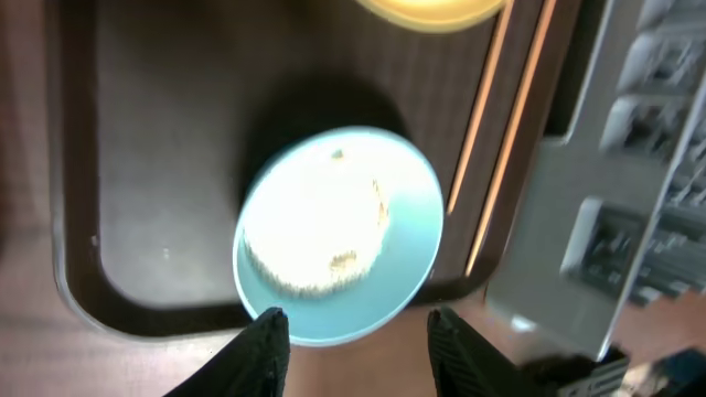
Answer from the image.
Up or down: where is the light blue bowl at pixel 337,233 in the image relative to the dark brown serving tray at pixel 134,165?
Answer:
down
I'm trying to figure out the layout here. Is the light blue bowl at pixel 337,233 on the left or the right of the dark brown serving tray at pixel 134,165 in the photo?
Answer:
right
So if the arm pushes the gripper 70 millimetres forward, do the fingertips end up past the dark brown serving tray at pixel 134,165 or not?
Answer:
no
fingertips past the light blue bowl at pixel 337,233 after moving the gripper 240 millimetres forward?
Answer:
yes
